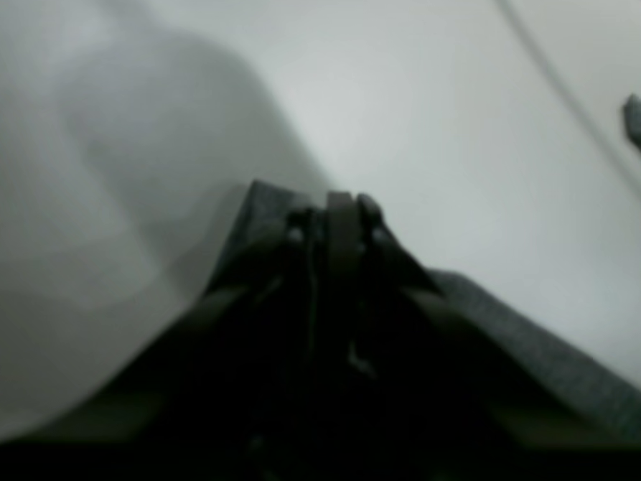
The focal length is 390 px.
distance from camera to the table located at 432,123: 26 cm
distance camera to the point at 258,49: 23 cm
more distant: the point at 576,173 or the point at 426,201: the point at 576,173
Euclidean the table located at 432,123–the point at 551,217: 11 cm
depth of the point at 151,289: 18 cm
